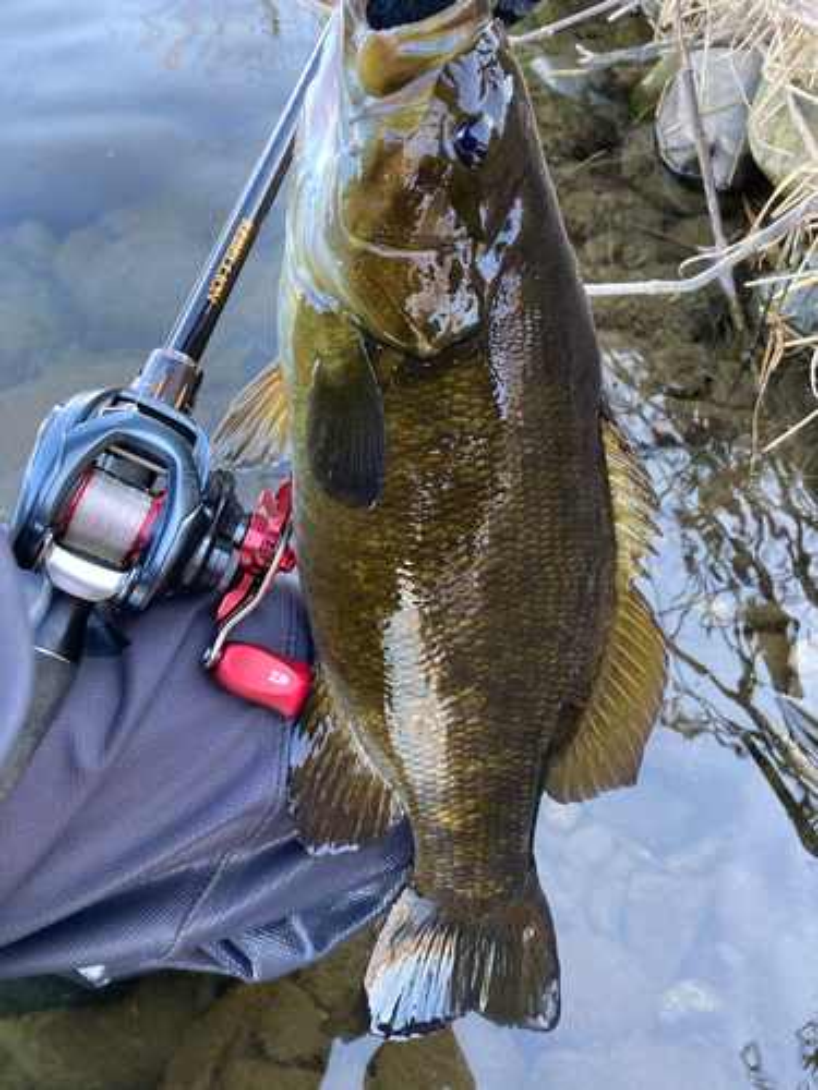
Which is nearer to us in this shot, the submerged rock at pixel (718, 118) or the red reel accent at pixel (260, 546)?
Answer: the red reel accent
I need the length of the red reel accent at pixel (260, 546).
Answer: About 43 mm.
